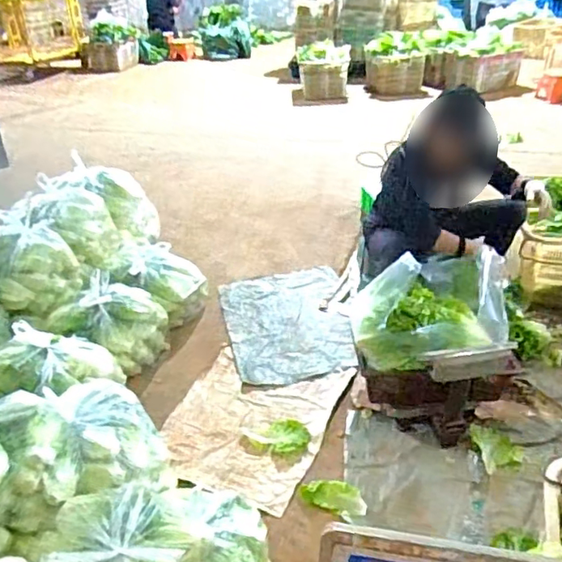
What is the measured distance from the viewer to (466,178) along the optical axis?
191.9cm

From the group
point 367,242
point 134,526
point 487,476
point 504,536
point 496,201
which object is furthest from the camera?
point 367,242

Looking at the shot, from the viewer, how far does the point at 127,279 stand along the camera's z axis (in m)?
2.161

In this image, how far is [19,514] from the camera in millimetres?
1276

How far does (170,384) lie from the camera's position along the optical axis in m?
1.965

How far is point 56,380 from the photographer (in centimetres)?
169.7

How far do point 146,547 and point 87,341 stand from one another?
91.5cm

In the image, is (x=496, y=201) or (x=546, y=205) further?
(x=496, y=201)

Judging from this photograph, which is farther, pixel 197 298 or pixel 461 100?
pixel 197 298

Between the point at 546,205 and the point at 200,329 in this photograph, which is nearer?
the point at 546,205

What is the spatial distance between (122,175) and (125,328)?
0.970m

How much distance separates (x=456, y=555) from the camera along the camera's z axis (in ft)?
1.612

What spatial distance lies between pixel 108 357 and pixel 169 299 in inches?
16.93

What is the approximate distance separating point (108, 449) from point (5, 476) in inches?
9.07

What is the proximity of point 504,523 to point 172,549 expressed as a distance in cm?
87.3

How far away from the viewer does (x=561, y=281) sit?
2110 mm

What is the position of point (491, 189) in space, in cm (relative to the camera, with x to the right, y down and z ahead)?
(75.3, -32.9, 201.9)

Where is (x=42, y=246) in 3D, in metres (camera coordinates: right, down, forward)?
(-0.847, -0.122, 2.001)

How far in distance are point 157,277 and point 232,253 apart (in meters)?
0.631

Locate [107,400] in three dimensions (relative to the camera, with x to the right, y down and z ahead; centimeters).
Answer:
(-45.9, 31.6, 149.0)

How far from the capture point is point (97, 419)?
4.721ft

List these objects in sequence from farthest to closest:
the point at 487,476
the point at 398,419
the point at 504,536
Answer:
the point at 398,419
the point at 487,476
the point at 504,536

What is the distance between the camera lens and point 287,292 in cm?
242.6
